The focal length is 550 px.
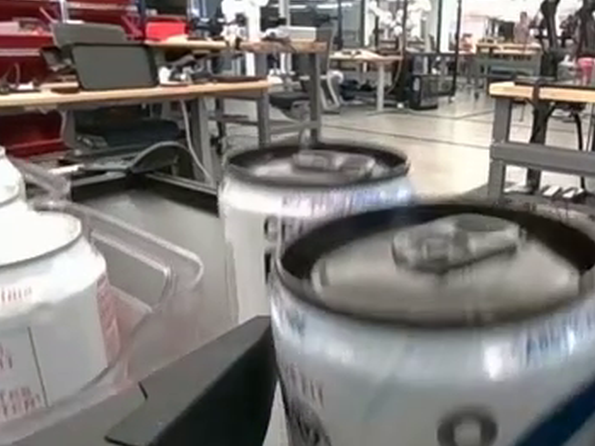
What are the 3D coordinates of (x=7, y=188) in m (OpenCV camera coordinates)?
(-0.132, -0.016, 0.279)

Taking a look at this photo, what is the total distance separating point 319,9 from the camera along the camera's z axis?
524.8 centimetres

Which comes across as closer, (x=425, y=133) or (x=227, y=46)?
(x=227, y=46)

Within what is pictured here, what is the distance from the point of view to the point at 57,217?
227mm

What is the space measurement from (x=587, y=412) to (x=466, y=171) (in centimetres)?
400.3

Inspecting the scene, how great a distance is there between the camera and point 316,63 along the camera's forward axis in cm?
462.8

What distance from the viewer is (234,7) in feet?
13.713

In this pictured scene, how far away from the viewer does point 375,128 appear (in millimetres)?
5039

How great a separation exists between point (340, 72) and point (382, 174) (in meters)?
5.714

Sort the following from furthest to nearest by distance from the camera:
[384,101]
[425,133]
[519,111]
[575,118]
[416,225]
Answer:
[384,101], [425,133], [519,111], [575,118], [416,225]

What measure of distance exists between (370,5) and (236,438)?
18.811 feet

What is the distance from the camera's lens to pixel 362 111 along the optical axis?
224.69 inches

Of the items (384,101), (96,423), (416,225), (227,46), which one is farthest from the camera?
(384,101)

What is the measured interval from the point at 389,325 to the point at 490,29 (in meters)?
5.729

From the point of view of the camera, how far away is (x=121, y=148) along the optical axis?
3295 millimetres

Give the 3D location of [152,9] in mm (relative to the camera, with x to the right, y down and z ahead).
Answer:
(-1125, -1700, 4658)

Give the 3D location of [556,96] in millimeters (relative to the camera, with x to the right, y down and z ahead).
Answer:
(1160, -573, 2347)

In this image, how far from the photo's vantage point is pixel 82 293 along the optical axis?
0.198 metres

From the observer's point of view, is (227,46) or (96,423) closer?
(96,423)

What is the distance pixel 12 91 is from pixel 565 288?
334.2cm

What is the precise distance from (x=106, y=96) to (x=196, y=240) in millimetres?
2623

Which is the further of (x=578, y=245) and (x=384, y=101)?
(x=384, y=101)

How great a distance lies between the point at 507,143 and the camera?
2.733 meters
